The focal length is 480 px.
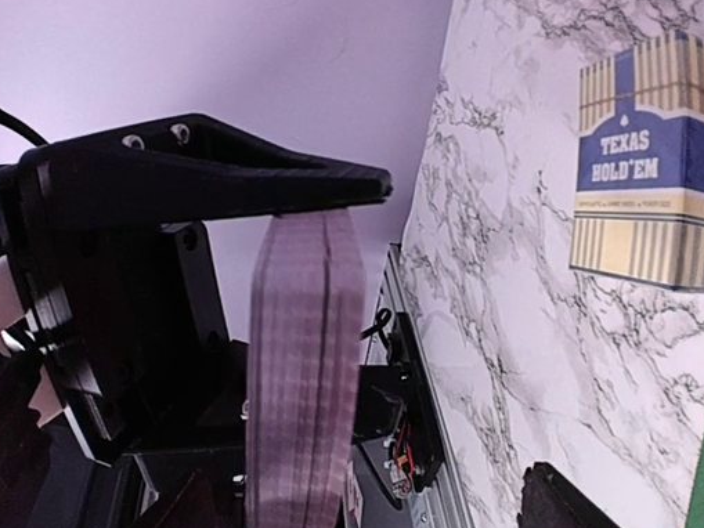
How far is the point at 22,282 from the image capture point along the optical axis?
11.2cm

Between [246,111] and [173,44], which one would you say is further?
[246,111]

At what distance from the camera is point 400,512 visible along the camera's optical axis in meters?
0.47

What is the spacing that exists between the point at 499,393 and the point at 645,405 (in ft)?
0.43

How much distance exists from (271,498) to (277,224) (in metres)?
0.05

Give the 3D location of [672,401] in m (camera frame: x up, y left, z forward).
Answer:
(-0.051, -0.117, 0.143)

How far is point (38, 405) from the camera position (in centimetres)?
11.8

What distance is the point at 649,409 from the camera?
0.15m

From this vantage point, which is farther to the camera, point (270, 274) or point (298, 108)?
point (298, 108)

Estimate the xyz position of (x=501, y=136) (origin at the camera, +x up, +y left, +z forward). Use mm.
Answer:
(88, -103, 309)

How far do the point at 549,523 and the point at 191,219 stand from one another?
3.83 inches

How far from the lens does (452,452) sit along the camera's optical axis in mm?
352

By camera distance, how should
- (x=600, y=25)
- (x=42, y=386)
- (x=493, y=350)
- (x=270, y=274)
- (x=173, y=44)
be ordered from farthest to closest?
(x=173, y=44) → (x=493, y=350) → (x=600, y=25) → (x=42, y=386) → (x=270, y=274)

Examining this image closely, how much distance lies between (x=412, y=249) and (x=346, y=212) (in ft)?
1.39

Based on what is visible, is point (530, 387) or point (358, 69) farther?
point (358, 69)

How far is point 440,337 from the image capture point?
40.9cm

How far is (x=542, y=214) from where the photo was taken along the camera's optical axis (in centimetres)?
25.3

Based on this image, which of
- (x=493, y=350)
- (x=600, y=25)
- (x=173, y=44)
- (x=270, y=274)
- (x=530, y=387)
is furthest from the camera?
(x=173, y=44)

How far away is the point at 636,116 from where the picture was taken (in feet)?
0.48

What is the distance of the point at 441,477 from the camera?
1.208ft

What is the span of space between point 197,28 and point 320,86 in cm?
15.2

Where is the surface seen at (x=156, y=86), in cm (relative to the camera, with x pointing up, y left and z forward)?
(20.0, 22.2, 48.4)
